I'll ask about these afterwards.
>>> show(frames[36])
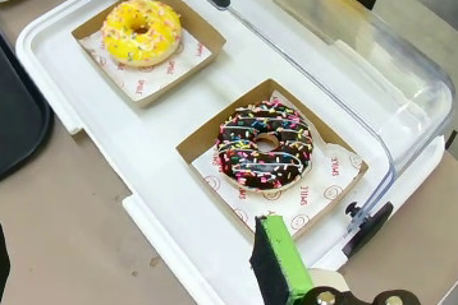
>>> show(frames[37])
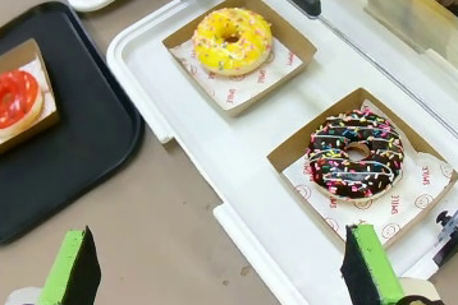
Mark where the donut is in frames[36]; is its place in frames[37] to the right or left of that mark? right
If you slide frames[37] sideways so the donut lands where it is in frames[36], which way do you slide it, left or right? left
